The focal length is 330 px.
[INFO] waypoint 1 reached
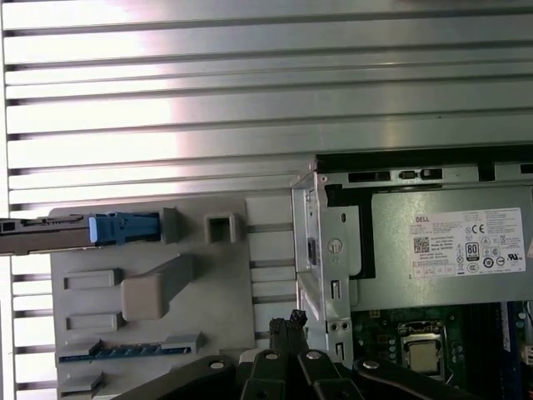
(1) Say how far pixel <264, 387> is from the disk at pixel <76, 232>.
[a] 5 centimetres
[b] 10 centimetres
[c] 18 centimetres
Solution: [c] 18 centimetres
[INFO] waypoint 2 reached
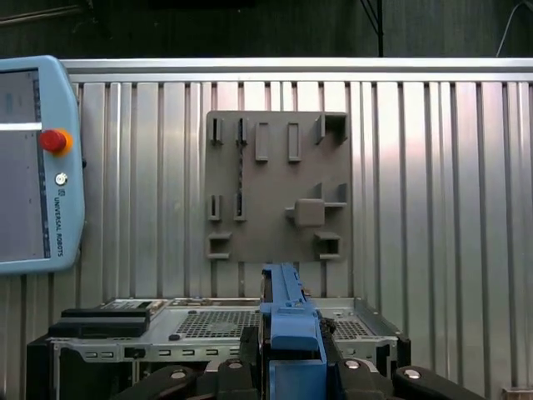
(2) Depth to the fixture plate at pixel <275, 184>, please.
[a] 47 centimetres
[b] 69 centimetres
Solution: [a] 47 centimetres
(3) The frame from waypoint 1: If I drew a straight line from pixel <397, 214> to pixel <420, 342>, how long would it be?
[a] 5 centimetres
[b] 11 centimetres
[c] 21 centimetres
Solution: [c] 21 centimetres
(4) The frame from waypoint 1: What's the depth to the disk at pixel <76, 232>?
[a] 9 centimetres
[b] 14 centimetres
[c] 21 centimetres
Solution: [c] 21 centimetres
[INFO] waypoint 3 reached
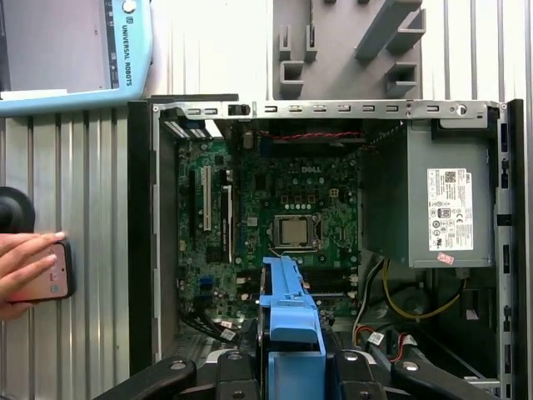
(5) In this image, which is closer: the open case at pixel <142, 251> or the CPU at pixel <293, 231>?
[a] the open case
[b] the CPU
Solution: [a] the open case
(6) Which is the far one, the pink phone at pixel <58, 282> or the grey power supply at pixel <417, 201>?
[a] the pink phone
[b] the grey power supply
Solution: [a] the pink phone
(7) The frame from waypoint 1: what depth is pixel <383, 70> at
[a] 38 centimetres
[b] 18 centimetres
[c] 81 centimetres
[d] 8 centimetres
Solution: [a] 38 centimetres
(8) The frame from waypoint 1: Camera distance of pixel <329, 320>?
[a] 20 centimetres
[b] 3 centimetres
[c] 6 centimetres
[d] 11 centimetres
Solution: [a] 20 centimetres
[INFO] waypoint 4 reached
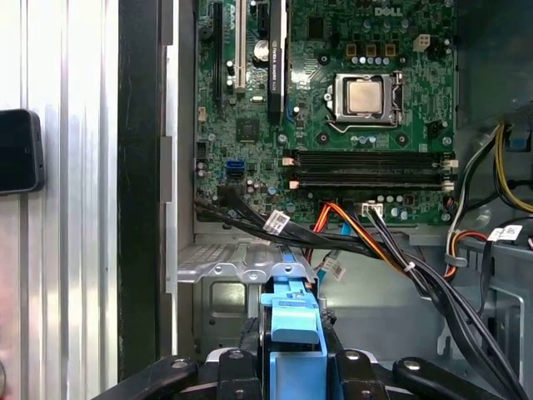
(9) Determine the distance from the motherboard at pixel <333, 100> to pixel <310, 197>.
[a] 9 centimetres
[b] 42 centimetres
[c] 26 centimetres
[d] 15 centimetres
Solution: [a] 9 centimetres
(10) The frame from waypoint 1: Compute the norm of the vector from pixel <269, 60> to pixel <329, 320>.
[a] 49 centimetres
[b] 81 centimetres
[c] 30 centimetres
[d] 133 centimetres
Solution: [c] 30 centimetres
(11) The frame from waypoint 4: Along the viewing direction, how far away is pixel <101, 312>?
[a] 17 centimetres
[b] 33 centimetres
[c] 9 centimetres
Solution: [b] 33 centimetres
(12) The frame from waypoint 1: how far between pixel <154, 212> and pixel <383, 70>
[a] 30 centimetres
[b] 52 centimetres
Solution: [a] 30 centimetres
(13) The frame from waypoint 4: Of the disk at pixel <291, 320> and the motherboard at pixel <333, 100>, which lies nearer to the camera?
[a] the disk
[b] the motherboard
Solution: [a] the disk
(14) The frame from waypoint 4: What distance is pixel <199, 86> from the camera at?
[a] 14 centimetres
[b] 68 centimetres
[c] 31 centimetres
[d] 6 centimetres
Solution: [c] 31 centimetres
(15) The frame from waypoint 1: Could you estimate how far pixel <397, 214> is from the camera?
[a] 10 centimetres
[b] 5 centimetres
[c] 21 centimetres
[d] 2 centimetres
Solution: [c] 21 centimetres
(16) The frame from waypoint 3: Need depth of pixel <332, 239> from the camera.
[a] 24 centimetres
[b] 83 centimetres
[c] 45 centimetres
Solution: [c] 45 centimetres
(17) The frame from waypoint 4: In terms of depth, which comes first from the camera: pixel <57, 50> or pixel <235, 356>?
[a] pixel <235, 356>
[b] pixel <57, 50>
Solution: [a] pixel <235, 356>
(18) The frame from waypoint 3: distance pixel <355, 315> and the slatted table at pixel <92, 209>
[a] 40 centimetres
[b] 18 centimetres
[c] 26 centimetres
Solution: [a] 40 centimetres
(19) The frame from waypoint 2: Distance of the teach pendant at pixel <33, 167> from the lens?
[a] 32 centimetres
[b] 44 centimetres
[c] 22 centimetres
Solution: [b] 44 centimetres
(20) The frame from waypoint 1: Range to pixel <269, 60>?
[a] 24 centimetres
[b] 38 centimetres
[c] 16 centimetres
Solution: [b] 38 centimetres
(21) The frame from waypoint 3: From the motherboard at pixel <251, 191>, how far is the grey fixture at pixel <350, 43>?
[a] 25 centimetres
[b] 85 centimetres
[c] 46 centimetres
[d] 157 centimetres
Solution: [a] 25 centimetres
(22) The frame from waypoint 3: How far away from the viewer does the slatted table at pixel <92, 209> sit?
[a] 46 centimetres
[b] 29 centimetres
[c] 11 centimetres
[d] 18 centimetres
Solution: [a] 46 centimetres
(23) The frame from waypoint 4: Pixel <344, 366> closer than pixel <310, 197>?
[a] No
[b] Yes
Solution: [b] Yes
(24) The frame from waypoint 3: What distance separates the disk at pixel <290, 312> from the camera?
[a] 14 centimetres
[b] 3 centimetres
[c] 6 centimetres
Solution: [a] 14 centimetres
